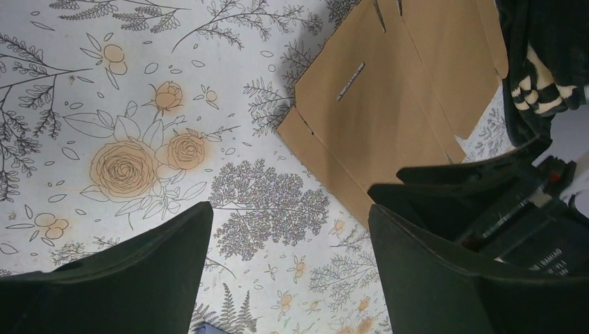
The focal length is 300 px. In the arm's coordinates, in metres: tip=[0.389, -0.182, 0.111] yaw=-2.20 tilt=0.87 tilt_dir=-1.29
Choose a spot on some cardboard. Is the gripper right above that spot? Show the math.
Cardboard: at (414, 101)
Going straight down, the gripper lands at: (214, 170)
Gap right in the image ≈ 0.246 m
Gap up in the image ≈ 0.053 m
Image right, in the arm's axes = (cos(yaw), sin(yaw)) = (cos(-2.20), sin(-2.20)) = (-0.589, -0.808)
Image up, in the arm's axes = (-sin(yaw), cos(yaw)) = (0.808, -0.589)
Move = gap right · image right + gap up · image up = 0.246 · (-0.589, -0.808) + 0.053 · (0.808, -0.589) = (-0.102, -0.230) m
New position = tip + move = (0.389, -0.182) + (-0.102, -0.230) = (0.287, -0.412) m
Length of the move = √((-0.102)² + (-0.230)²) = 0.252 m
Lined up (within 0.02 m)? 0.252 ≥ 0.02, so no
